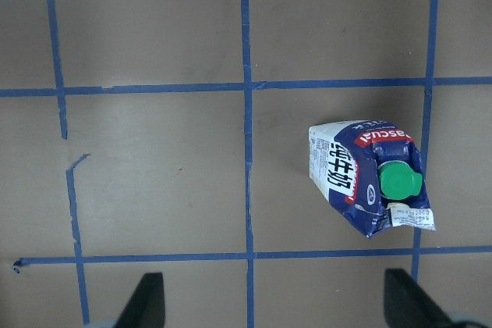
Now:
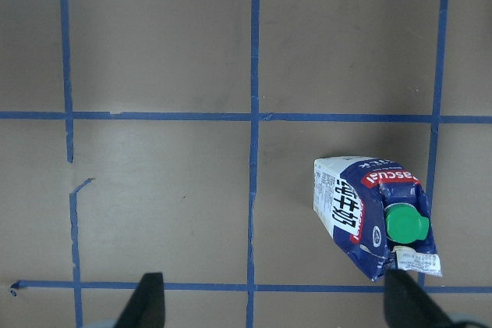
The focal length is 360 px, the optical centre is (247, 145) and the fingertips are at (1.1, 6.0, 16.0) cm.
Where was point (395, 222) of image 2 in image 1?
[388, 179]
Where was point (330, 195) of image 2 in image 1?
[325, 159]
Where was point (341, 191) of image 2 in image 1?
[336, 154]
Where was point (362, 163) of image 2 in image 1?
[355, 125]
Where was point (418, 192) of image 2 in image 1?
[411, 149]
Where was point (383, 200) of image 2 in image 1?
[376, 158]
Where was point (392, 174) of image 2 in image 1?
[385, 133]
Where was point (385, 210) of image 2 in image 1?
[378, 168]
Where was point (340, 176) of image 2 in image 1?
[334, 139]
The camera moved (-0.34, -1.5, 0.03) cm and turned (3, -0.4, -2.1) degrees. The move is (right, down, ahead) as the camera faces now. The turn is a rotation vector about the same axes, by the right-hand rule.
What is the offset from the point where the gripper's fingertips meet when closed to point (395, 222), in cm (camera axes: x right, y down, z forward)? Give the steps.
Same point in image 1: (388, 179)
Lens distortion: small
Without the rotation = (388, 179) rotated by (-3, 0.4, 2.1) degrees = (390, 204)
Parallax in y = 204 - 222 = -18 px
Pixels from centre = 204 - 145 = 59 px
Depth = (focal length · move down - pixels from centre · move ahead) / parallax = (360 · (-1.5) - 59 · 0.03) / (-18) = (-540 - 1.77) / (-18) = -541.77 / (-18) = 30.1 cm
Right of the camera = (x - centre x) · depth / focal length = (395 - 247) · 30.1 / 360 = 12.4 cm
Down from the camera = (y - centre y) · depth / focal length = (222 - 145) · 30.1 / 360 = 6.4 cm
Offset = (right, down, depth) - fingertips = (12.4, 6.4, 30.1) - (1.1, 6.0, 16.0) = (11.3, 0.4, 14.1) cm
Between the fingers? no
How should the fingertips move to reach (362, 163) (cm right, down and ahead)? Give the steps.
Same point in image 1: (355, 125)
Lens distortion: small
Without the rotation = (355, 125) rotated by (-3, 0.4, 2.1) degrees = (358, 148)
Parallax in y = 148 - 163 = -15 px
Pixels from centre = 148 - 145 = 3 px
Depth = (focal length · move down - pixels from centre · move ahead) / parallax = (360 · (-1.5) - 3 · 0.03) / (-15) = (-540 - 0.09) / (-15) = -540.09 / (-15) = 36.0 cm
Right of the camera = (x - centre x) · depth / focal length = (362 - 247) · 36.0 / 360 = 11.5 cm
Down from the camera = (y - centre y) · depth / focal length = (163 - 145) · 36.0 / 360 = 1.8 cm
Offset = (right, down, depth) - fingertips = (11.5, 1.8, 36.0) - (1.1, 6.0, 16.0) = (10.4, -4.2, 20.0) cm
Between the fingers? no
